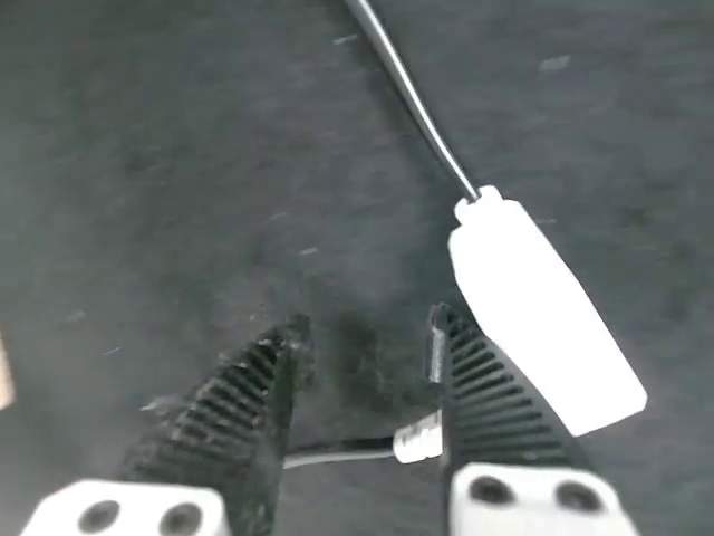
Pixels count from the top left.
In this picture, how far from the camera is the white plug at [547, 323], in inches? Approx. 4.5 inches.
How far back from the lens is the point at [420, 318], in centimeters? Approx. 14.2 centimeters.
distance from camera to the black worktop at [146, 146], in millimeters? Approx. 129 millimeters.
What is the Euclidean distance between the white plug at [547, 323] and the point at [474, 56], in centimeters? Approx. 6.0 centimeters.
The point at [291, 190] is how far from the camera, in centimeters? Approx. 12.9 centimeters.
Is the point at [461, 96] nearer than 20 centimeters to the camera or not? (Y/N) Y.
